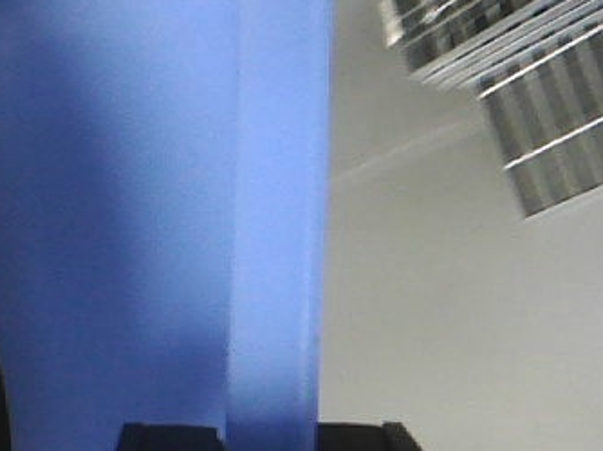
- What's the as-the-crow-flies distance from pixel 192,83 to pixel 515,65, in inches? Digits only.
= 42.7
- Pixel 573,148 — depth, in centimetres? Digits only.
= 116.7
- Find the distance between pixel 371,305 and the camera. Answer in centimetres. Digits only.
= 138.2
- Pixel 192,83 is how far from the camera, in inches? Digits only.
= 6.8
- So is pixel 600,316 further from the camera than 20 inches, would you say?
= yes
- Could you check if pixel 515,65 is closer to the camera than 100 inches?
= yes
